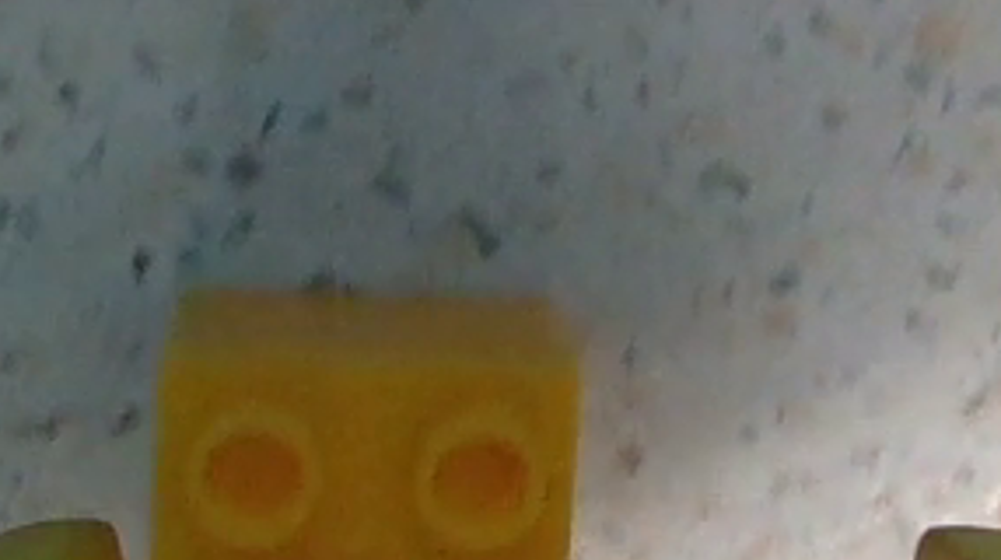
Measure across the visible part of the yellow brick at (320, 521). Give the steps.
Actual span ≈ 3.1 cm
Edge pixels: (156, 516), (572, 530)
Apparent span = √((572 - 156)² + (530 - 516)²) = 416 px
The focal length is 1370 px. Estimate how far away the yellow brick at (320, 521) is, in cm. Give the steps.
Depth = focal length · actual span / apparent span = 1370 · 3.1 / 416 = 10.2 cm
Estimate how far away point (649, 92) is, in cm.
11.9
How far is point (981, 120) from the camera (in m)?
0.122
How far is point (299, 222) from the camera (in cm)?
11.7
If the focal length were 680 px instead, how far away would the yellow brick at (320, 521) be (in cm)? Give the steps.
Depth = focal length · actual span / apparent span = 680 · 3.1 / 416 = 5.1 cm
